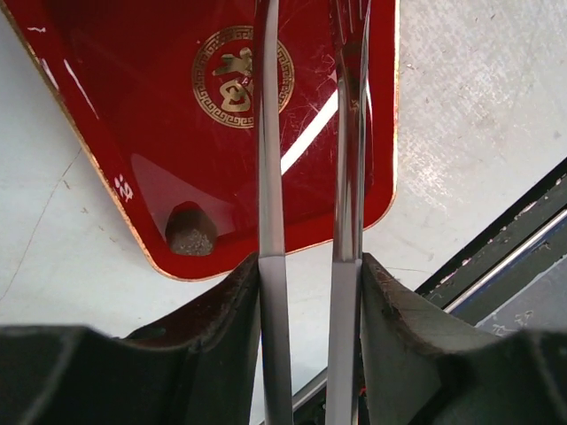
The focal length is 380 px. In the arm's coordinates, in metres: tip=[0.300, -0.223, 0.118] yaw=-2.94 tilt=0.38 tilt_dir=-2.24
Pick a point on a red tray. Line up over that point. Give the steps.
Red tray: pixel (116, 88)
Where the gripper would land: (310, 258)
Offset right in the picture ≈ -0.070 m
Offset up in the picture ≈ 0.041 m
Picture right, in the arm's axes = (cos(yaw), sin(yaw)) = (cos(-2.94), sin(-2.94)) = (-0.980, -0.200)
Picture up, in the arm's axes = (-sin(yaw), cos(yaw)) = (0.200, -0.980)
Move = offset right * picture right + offset up * picture up = -0.070 * (-0.980, -0.200) + 0.041 * (0.200, -0.980) = (0.077, -0.026) m
New position = tip + move = (0.300, -0.223) + (0.077, -0.026) = (0.377, -0.249) m
Length of the move = sqrt(0.077^2 + (-0.026)^2) = 0.081 m
Lined up before the move (within 0.02 m)? 0.081 >= 0.02, so no
